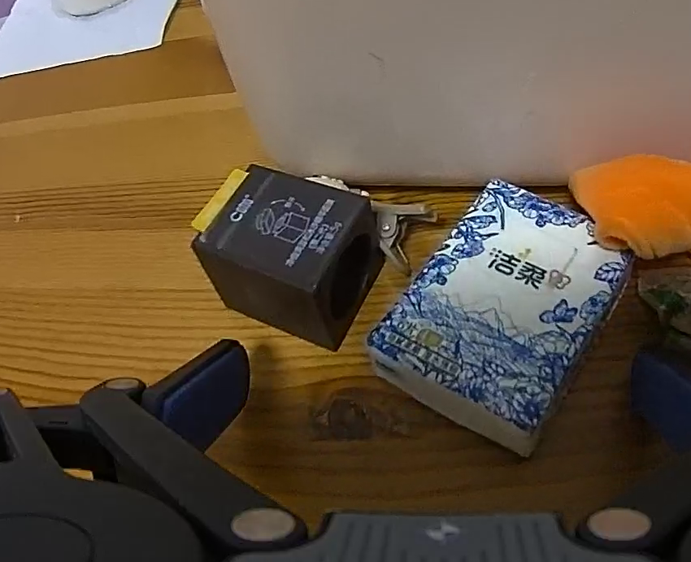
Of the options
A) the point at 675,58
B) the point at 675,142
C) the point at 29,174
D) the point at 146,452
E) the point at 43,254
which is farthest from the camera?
the point at 29,174

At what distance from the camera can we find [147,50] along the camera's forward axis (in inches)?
10.90

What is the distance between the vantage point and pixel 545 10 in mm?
124

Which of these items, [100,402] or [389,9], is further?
[389,9]

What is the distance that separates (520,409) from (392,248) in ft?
0.221

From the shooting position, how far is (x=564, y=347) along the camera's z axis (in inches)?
5.34

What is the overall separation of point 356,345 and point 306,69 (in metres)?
0.077

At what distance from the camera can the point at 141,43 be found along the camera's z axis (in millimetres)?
280

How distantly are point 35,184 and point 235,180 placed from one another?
0.394ft

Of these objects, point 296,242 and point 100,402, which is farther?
point 296,242

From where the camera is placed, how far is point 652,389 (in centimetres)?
12.0

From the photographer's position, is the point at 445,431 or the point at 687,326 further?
the point at 445,431

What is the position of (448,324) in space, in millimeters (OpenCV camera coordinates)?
(24, 10, 144)

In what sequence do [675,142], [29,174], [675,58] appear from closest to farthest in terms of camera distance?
[675,58] → [675,142] → [29,174]

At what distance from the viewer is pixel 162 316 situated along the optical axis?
0.186 metres

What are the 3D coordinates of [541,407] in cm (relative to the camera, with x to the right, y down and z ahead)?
(4.3, 2.9, 13.0)

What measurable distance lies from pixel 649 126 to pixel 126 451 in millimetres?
152

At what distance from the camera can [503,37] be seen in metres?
0.134

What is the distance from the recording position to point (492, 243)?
154 mm

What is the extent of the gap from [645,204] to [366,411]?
0.090m

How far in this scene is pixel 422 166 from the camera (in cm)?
18.2

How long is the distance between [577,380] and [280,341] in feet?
0.273

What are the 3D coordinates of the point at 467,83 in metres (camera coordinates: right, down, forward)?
(0.031, -0.051, 0.149)
